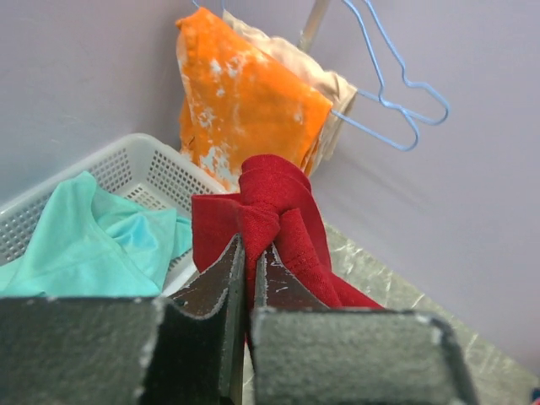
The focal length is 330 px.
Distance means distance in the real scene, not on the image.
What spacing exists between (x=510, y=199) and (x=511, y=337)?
362mm

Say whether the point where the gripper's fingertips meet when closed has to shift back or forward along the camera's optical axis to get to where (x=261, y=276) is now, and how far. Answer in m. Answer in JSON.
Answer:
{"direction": "back", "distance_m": 0.053}

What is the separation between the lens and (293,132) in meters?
0.474

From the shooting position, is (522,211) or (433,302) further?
(433,302)

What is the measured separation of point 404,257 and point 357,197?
17.9 cm

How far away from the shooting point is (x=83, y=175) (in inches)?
20.49

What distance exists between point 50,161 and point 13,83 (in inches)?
5.57

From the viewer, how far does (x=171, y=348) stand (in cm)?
3.9

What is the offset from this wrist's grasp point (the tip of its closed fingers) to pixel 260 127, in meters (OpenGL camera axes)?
(-0.007, 0.135, -0.354)

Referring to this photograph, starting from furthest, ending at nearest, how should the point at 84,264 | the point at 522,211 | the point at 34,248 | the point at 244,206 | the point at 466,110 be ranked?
the point at 522,211
the point at 466,110
the point at 84,264
the point at 34,248
the point at 244,206

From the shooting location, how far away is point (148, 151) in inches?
24.85

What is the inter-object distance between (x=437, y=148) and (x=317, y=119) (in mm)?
261

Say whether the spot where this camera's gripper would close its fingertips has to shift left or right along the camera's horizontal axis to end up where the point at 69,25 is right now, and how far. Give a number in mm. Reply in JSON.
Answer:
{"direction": "left", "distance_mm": 232}

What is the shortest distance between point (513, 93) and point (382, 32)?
0.211 meters

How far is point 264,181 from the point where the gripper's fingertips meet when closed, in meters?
0.029

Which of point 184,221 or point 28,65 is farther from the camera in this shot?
point 184,221

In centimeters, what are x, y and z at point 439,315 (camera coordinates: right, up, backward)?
(39.1, -25.4, -75.2)

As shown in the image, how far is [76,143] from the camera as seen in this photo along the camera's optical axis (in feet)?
1.678

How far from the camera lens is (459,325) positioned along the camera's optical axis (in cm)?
75.6

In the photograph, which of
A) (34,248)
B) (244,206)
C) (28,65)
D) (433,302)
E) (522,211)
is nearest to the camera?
(244,206)

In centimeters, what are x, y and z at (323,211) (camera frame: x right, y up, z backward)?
(13.1, -1.6, -79.1)

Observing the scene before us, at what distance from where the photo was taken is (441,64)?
49.9 centimetres

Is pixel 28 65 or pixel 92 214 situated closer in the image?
pixel 28 65

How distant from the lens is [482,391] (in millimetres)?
679

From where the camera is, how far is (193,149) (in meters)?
0.629

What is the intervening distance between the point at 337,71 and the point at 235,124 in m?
0.211

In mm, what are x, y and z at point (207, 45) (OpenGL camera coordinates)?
(-90, 233, -480)
